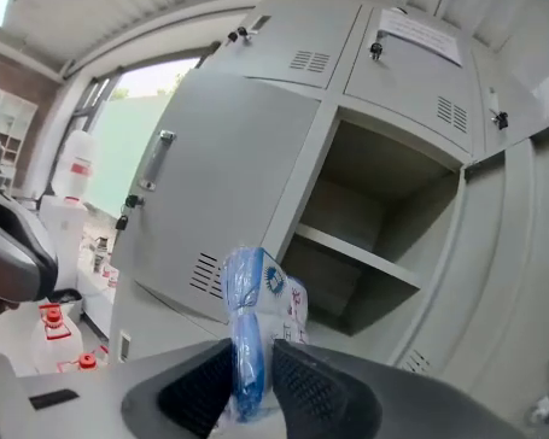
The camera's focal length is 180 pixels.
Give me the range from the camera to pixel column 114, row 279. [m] 0.90 m
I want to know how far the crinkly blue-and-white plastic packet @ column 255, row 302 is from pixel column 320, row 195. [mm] 606 mm
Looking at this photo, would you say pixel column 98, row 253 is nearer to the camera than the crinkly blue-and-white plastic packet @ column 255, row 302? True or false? False
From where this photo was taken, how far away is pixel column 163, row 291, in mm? 261 mm
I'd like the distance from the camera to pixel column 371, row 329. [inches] 14 in
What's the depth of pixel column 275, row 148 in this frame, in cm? 29 cm
